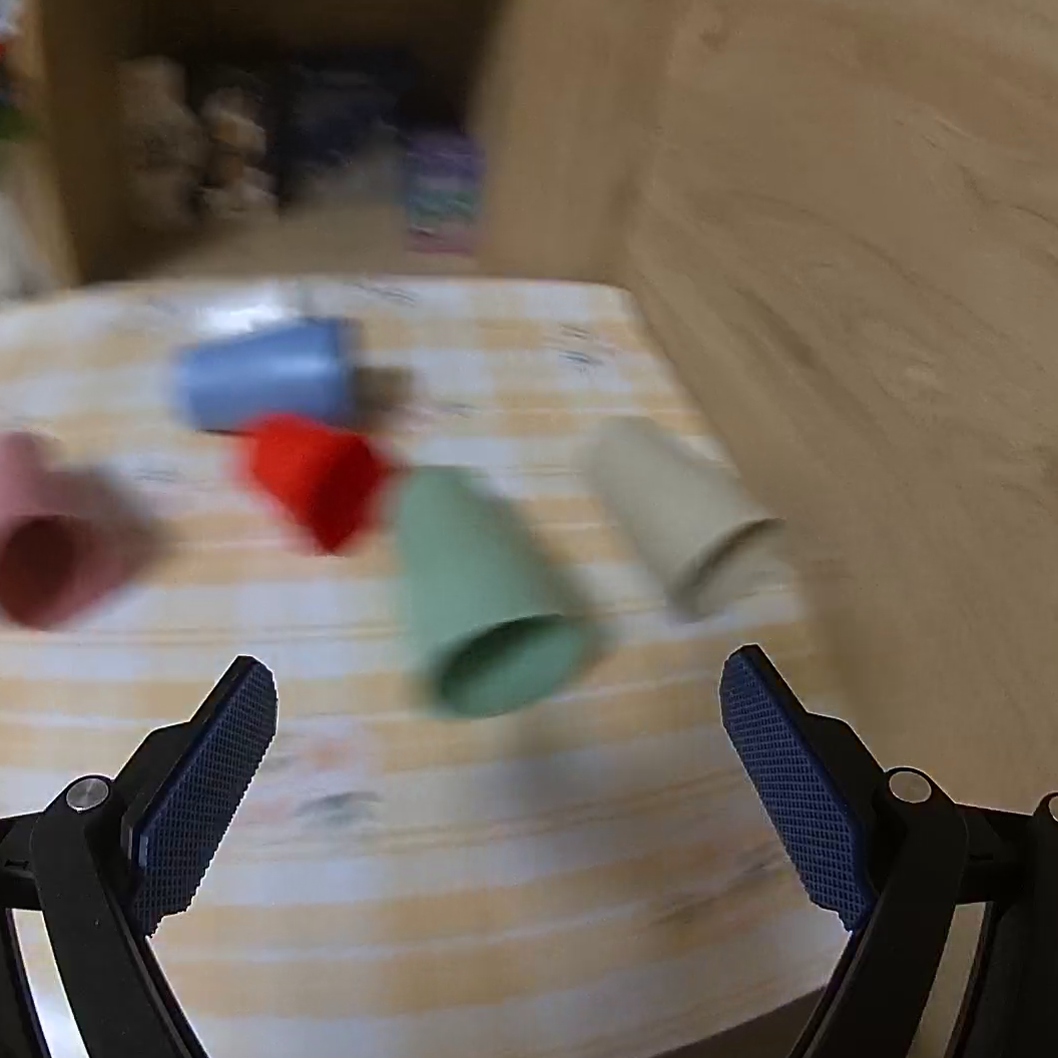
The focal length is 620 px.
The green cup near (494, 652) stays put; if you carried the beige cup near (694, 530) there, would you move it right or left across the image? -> Left
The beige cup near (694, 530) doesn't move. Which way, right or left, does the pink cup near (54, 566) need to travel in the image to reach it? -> Right
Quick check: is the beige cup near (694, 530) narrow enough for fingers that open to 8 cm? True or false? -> True
